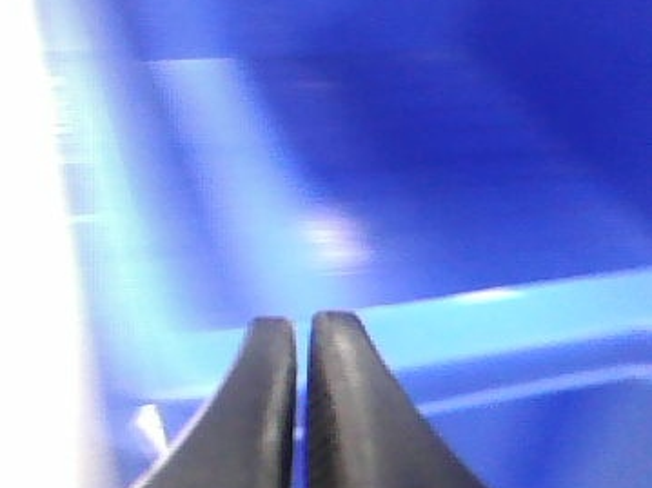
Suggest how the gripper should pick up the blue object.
Open the jaws and grip its rim gently.

Depth to point (108, 323), please. Report lengths in millimetres. Tell me briefly.
About 202 millimeters from the camera.

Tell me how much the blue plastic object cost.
Can't tell from the photo.

what is distance between point (364, 0) and point (6, 195)
Report lengths in millimetres. Tell me briefly.
Roughly 279 millimeters in a straight line.

Depth reading at the empty tub at (620, 298)? Report lengths in millimetres. Tell me briefly.
Close to 194 millimeters.

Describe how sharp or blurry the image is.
Quite blurry, with apparent motion blur.

